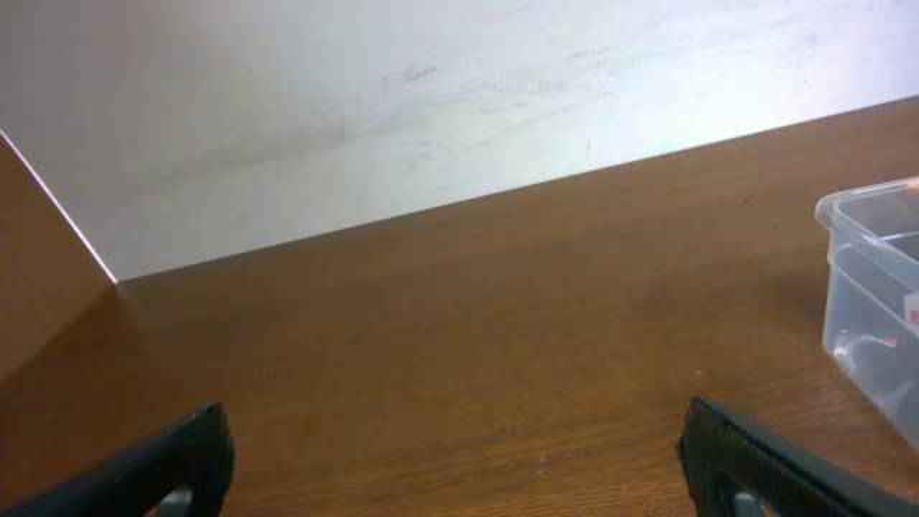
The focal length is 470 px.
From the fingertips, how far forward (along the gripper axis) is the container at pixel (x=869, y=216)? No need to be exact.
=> Approximately 17 cm
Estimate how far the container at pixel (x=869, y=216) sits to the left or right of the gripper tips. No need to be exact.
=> 23 cm to the right
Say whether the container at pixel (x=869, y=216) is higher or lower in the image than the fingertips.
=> Higher
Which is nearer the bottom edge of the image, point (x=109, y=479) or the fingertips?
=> Point (x=109, y=479)
